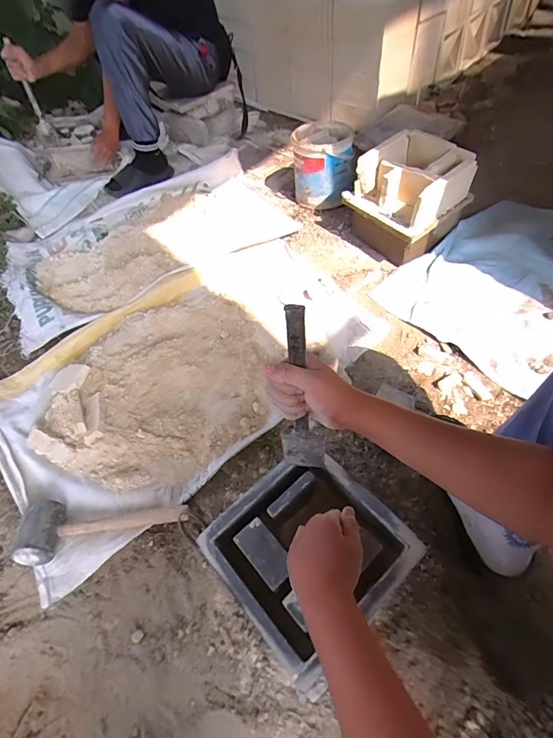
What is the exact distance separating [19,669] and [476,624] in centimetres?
71.5

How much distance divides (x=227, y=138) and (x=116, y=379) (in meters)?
1.151

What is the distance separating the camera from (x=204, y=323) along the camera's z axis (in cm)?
98.4

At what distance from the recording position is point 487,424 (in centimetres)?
79.7

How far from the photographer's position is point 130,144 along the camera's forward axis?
1334 millimetres

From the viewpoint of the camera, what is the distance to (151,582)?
0.686m

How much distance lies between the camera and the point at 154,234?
1238 mm

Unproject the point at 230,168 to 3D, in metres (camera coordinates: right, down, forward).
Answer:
(-0.152, -0.663, 1.310)

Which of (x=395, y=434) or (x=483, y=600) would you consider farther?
(x=483, y=600)

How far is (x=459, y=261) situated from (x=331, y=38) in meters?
0.772

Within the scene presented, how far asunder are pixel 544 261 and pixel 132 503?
44.95 inches

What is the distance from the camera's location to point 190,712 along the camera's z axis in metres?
0.584

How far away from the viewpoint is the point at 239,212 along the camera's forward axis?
4.096 feet

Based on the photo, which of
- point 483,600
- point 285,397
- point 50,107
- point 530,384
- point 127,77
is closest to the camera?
point 285,397

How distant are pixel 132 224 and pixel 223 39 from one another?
0.666 meters

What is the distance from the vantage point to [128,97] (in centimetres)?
116.5

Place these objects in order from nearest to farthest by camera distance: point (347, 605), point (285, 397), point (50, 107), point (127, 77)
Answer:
1. point (347, 605)
2. point (285, 397)
3. point (127, 77)
4. point (50, 107)

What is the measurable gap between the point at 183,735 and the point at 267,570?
267mm

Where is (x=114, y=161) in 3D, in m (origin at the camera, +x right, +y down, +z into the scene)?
(-0.585, -0.752, 1.438)

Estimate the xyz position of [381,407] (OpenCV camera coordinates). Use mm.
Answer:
(123, 46, 464)

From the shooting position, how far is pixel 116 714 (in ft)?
1.941

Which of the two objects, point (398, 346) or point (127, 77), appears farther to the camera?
point (127, 77)

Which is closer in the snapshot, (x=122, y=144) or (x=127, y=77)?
(x=127, y=77)
